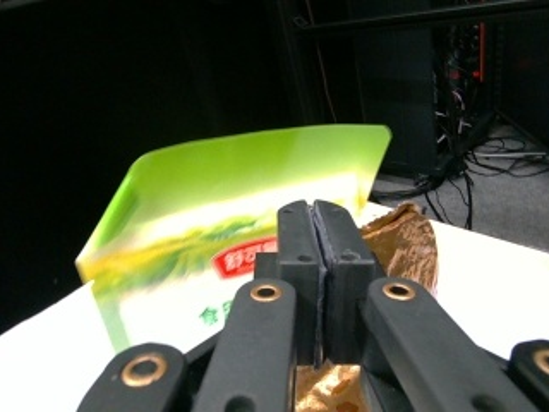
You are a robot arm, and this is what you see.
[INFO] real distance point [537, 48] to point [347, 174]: 156.9 cm.
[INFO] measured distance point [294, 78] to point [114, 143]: 62.8 cm.
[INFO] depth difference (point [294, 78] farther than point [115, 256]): 112.7 cm.
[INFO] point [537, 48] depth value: 133.5 cm.
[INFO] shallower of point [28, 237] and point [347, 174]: Point [347, 174].
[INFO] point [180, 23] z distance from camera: 112.7 cm.
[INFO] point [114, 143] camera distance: 110.1 cm.
